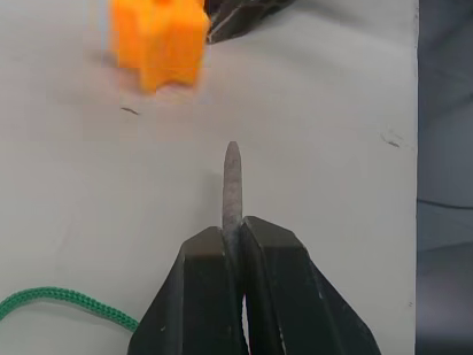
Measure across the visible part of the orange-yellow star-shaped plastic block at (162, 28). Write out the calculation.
Physical span ~ 3.3 cm
Opposite edges: (111, 28), (207, 28)
Span in pixels = 207 - 111 = 96 px
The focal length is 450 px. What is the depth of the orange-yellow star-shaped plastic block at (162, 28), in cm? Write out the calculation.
Distance = focal length * physical span / span in pixels = 450 * 3.3 / 96 = 15.5 cm
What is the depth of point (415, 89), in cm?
18.9
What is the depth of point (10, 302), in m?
0.112
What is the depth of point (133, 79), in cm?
16.7
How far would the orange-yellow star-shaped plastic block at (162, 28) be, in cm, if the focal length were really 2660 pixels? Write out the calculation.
Distance = focal length * physical span / span in pixels = 2660 * 3.3 / 96 = 91.4 cm
